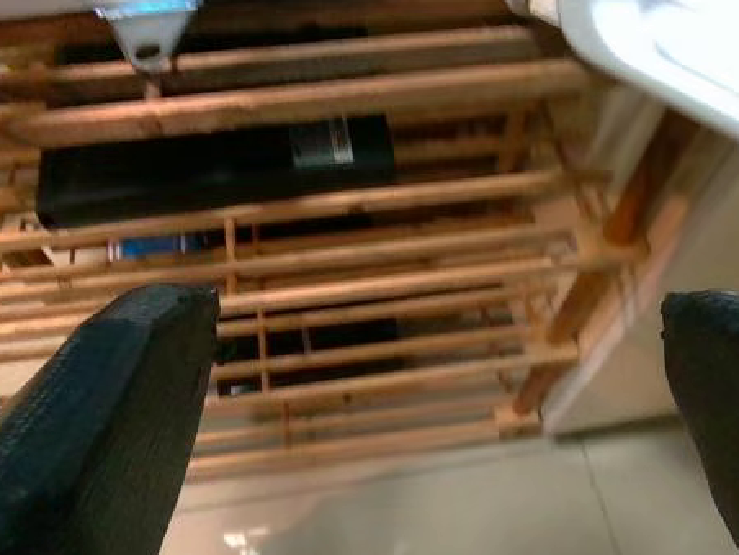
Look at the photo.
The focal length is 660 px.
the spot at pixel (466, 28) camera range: 35 centimeters
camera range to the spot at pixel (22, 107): 29 centimeters
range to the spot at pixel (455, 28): 35 centimeters
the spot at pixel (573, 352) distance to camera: 67 centimeters
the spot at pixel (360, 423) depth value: 86 centimeters
